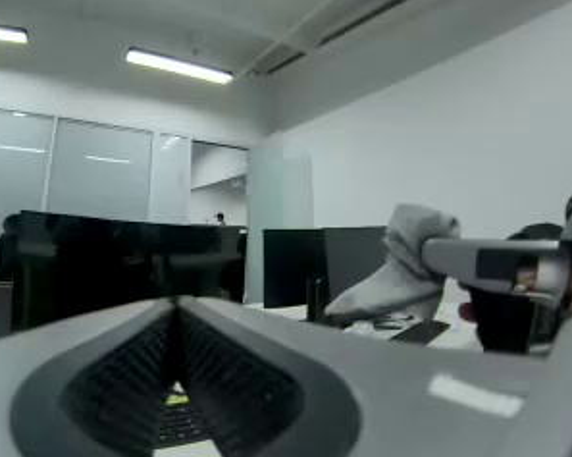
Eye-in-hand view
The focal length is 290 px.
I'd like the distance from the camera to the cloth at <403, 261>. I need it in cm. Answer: Approx. 26.0 cm.
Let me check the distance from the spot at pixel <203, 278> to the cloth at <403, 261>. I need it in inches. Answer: Approx. 24.5 in.
